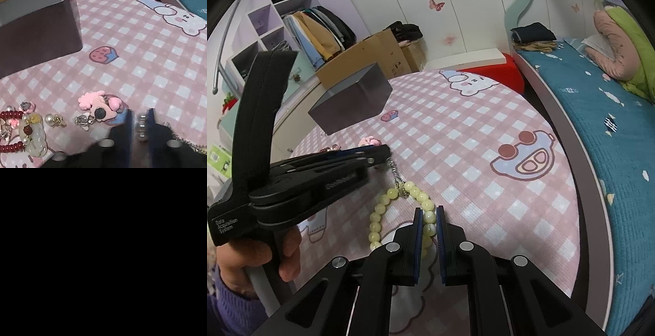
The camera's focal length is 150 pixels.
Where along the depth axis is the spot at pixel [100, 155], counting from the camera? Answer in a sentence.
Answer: Measured from the camera, the spot at pixel [100, 155] is 0.074 m away.
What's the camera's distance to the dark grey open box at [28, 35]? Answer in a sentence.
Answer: The camera sees the dark grey open box at [28, 35] at a depth of 0.146 m.
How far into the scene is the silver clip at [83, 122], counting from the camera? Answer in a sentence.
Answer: The silver clip at [83, 122] is at a depth of 0.134 m.
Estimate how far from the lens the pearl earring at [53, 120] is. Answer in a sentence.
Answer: Looking through the camera, the pearl earring at [53, 120] is about 0.134 m away.
